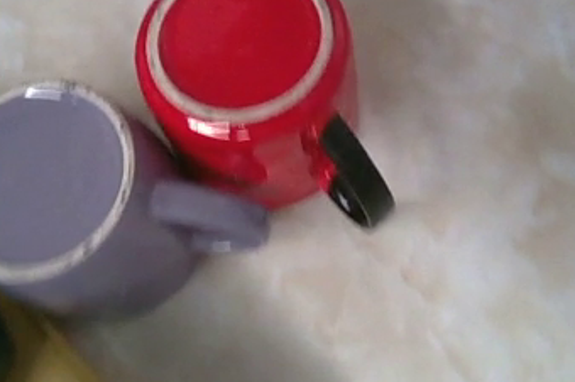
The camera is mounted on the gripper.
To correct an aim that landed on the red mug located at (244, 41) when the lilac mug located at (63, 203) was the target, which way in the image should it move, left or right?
Left

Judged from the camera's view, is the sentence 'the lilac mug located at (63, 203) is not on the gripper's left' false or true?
False

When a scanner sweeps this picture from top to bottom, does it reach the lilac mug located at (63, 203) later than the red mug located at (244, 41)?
Yes

